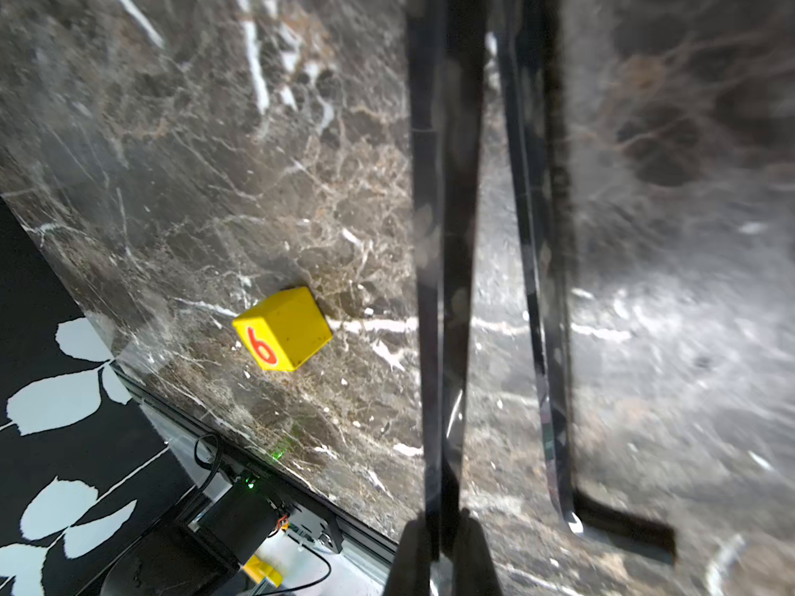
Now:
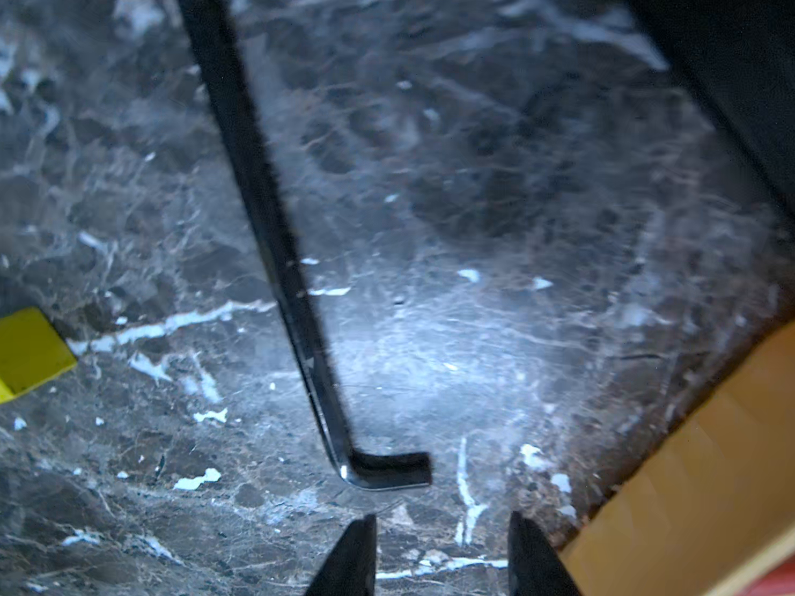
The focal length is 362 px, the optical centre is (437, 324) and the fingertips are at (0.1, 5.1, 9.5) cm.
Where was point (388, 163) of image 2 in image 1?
[771, 174]
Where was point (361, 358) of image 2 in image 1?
[619, 410]
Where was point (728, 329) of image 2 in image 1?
out of view
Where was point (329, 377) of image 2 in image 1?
[570, 416]
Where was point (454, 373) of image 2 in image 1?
[761, 469]
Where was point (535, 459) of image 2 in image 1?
out of view
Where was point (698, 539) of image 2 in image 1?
out of view
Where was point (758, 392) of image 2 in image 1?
out of view
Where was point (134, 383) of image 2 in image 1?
[373, 363]
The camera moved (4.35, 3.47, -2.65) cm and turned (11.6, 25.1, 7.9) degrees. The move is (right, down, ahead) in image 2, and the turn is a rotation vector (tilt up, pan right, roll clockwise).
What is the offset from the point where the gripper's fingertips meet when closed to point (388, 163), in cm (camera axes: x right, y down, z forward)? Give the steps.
Same point in image 1: (771, 174)
Lens distortion: small
Corrected for the turn = (771, 174) rotated by (-11.6, -25.1, -7.9) degrees = (530, 254)
Shift in x = 530 − 388 = 142 px
Pixels from centre = 530 − 437 = 93 px
Depth = (focal length × move right − pixels from centre × move ahead) ÷ shift = (362 × 4.35 − 93 × (-2.65)) ÷ 142 = (1574.7 − (-246.45)) ÷ 142 = 1821.15 ÷ 142 = 12.8 cm
Right of the camera ≈ -1.7 cm
Down from the camera ≈ -5.3 cm
From the fingertips = (right, down, depth) − fingertips = (-1.7, -5.3, 12.8) − (0.1, 5.1, 9.5) = (-1.8, -10.4, 3.3) cm
Between the fingers? no
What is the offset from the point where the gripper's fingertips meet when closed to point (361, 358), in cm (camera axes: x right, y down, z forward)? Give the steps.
Same point in image 1: (619, 410)
Lens distortion: small
Corrected for the turn = (619, 410) rotated by (-11.6, -25.1, -7.9) degrees = (466, 463)
Shift in x = 466 − 361 = 105 px
Pixels from centre = 466 − 437 = 29 px
Depth = (focal length × move right − pixels from centre × move ahead) ÷ shift = (362 × 4.35 − 29 × (-2.65)) ÷ 105 = (1574.7 − (-76.85)) ÷ 105 = 1651.55 ÷ 105 = 15.7 cm
Right of the camera = (x − centre x) × depth ÷ focal length = (361 − 437) × 15.7 ÷ 362 = -3.3 cm
Down from the camera = (y − centre y) × depth ÷ focal length = (358 − 324) × 15.7 ÷ 362 = 1.5 cm
From the fingertips = (right, down, depth) − fingertips = (-3.3, 1.5, 15.7) − (0.1, 5.1, 9.5) = (-3.4, -3.6, 6.2) cm
Between the fingers? no
